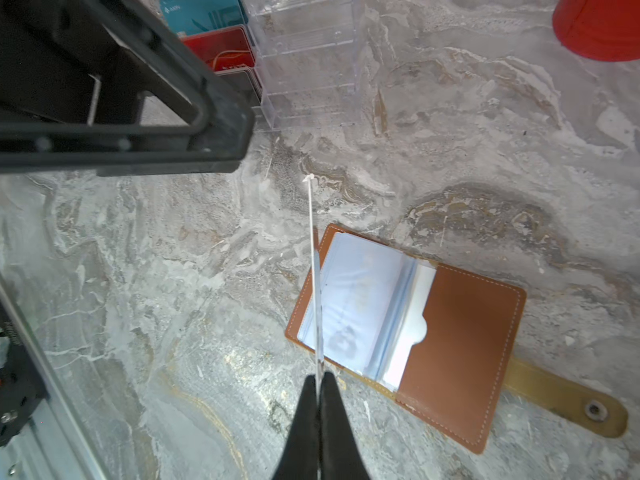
point (399, 252) range from camera: 0.222m.
depth at point (265, 314): 0.255m.
point (393, 201) depth from viewpoint: 0.248m.
point (303, 164) camera distance: 0.284m.
point (246, 375) depth value: 0.246m.
point (62, 455) depth from viewpoint: 0.278m.
point (430, 127) observed depth: 0.255m.
